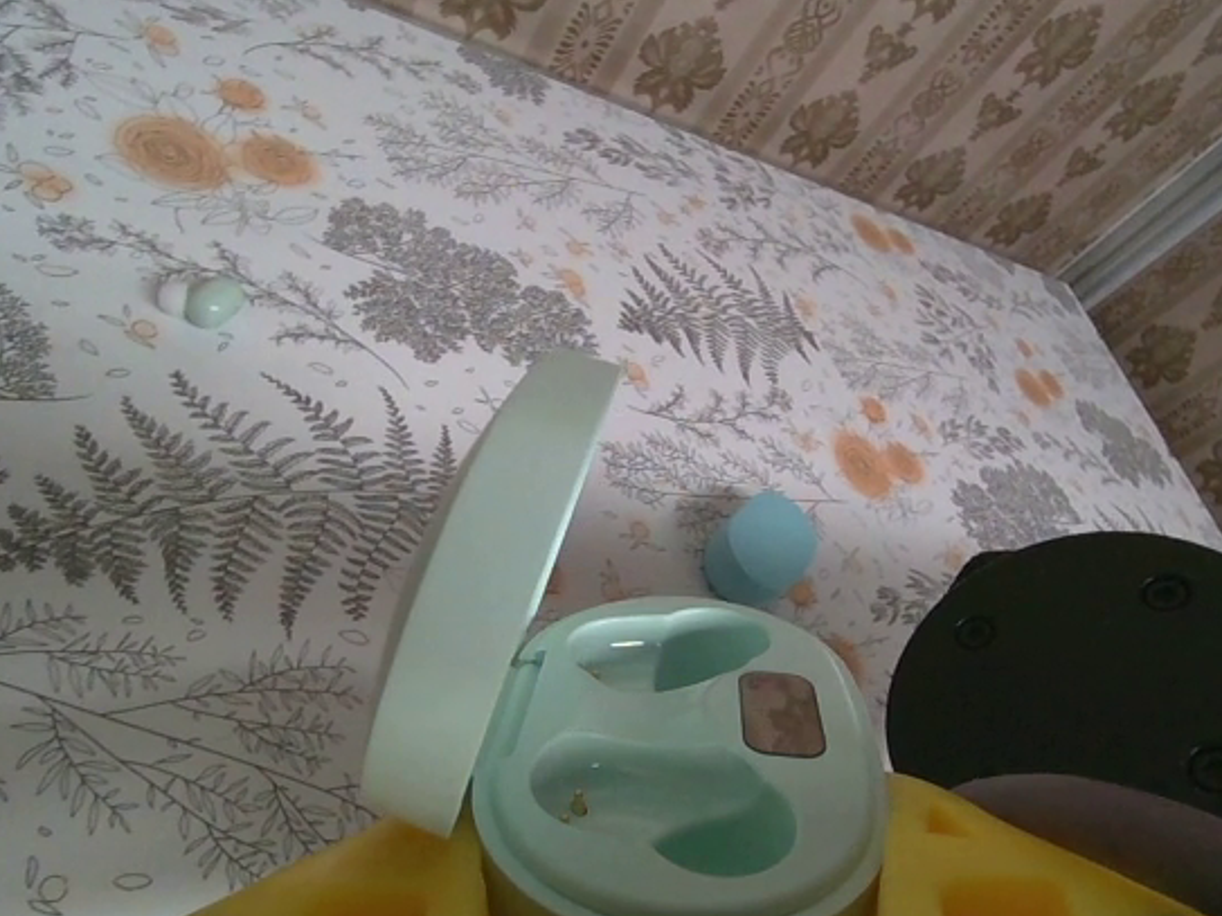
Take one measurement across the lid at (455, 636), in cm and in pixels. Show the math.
Physical span ≈ 4.4 cm
Opposite edges: (389, 814), (563, 352)
Span in pixels = √((563 − 389)² + (814 − 352)²) = 494 px
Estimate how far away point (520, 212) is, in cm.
45.0
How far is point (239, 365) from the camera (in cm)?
31.2
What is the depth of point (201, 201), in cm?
34.0
